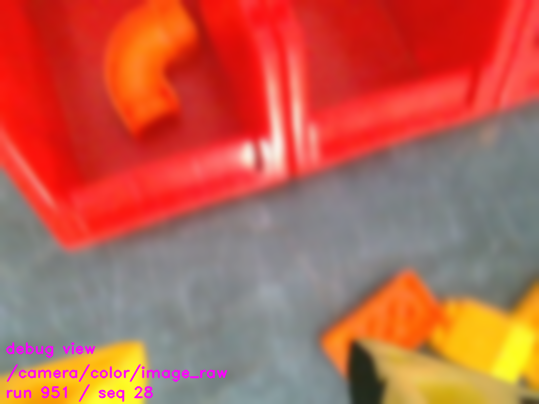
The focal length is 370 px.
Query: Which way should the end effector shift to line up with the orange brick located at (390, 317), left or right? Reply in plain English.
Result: Should be right.
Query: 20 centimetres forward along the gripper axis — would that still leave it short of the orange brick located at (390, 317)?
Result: No
